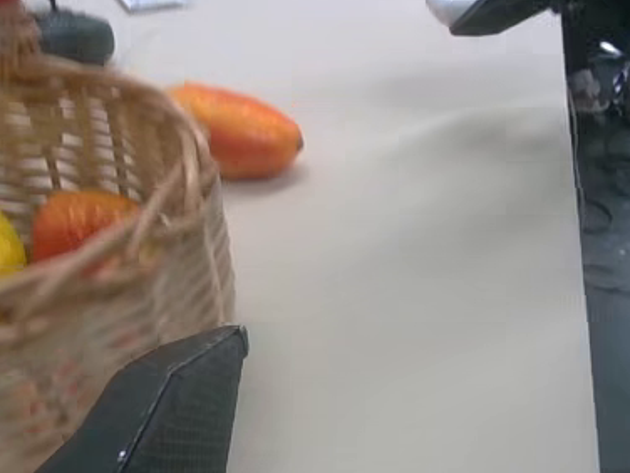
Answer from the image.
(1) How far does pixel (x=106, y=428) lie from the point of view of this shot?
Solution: 0.069 metres
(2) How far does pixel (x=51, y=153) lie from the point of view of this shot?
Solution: 0.332 metres
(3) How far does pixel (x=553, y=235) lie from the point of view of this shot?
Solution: 0.365 metres
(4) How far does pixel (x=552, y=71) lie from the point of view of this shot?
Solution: 0.567 metres
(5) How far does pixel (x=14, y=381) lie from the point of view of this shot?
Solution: 0.175 metres
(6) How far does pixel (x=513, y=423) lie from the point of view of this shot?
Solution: 0.255 metres
